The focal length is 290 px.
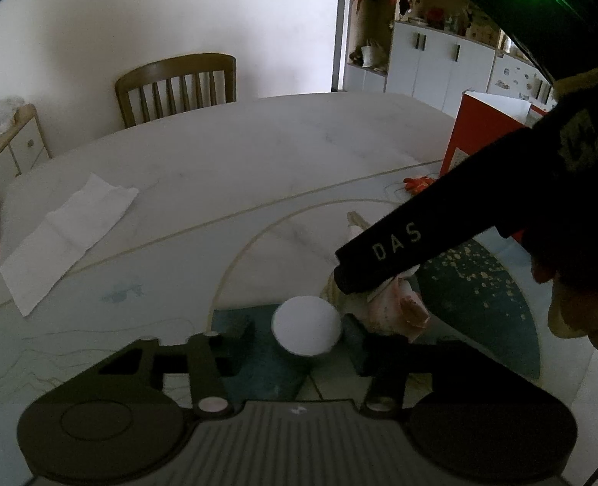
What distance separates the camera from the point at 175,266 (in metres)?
0.196

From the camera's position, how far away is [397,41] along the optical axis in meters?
1.920

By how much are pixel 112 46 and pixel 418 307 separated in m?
1.145

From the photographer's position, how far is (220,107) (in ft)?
1.403

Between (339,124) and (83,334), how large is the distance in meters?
0.396

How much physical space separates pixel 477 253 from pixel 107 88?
1162mm

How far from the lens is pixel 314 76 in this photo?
116.3 cm

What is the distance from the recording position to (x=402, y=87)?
7.023ft

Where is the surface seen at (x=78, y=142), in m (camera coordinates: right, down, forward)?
(-0.847, -0.395, 0.812)

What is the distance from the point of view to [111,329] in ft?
0.507

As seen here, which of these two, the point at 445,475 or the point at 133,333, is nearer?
the point at 445,475

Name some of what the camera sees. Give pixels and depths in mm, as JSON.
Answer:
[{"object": "white disc", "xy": [305, 330], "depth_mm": 139}]

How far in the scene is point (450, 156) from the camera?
0.280m

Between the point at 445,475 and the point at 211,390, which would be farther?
the point at 211,390

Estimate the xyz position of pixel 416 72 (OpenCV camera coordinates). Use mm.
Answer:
(974, -1418, 1931)

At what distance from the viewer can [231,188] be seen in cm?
26.5

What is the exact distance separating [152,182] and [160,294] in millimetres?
149

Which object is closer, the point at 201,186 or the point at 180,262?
the point at 180,262
